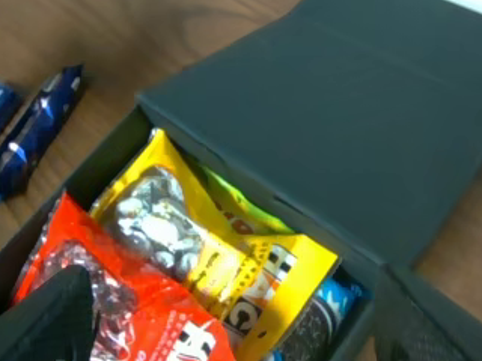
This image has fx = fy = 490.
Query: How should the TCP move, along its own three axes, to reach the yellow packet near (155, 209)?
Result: 1.8 inches to the left / 4.4 inches down / 7.6 inches forward
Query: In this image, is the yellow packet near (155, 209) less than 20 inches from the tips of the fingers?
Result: yes
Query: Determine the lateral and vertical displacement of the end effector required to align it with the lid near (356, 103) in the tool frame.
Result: 3.6 inches to the right / 2.4 inches down
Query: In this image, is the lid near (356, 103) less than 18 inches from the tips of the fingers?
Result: yes
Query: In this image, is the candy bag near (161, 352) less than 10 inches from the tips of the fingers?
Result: yes
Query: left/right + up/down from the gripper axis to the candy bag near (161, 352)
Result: 1.3 inches to the left / 5.6 inches down
